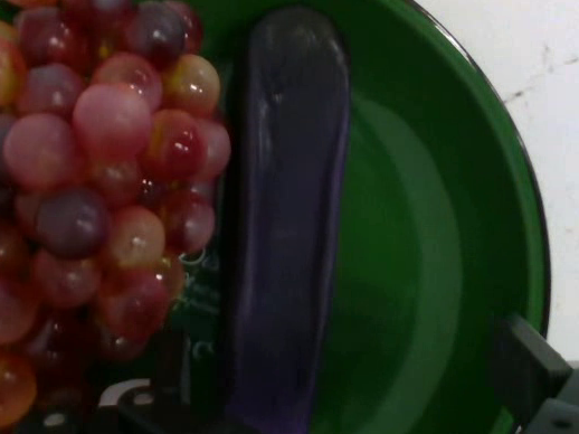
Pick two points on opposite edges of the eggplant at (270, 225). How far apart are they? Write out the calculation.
True size ≈ 3.7 cm
Opposite edges: (226, 221), (337, 233)
Size in the image = √((337 - 226)² + (233 - 221)²) = 112 px
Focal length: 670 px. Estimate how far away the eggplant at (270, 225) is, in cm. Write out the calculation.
Depth = focal length · true size / size in the image = 670 · 3.7 / 112 = 22.1 cm
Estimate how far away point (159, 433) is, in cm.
12.1
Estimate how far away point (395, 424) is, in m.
0.23
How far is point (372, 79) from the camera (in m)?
0.25
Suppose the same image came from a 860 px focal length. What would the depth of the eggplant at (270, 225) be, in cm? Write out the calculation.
Depth = focal length · true size / size in the image = 860 · 3.7 / 112 = 28.4 cm
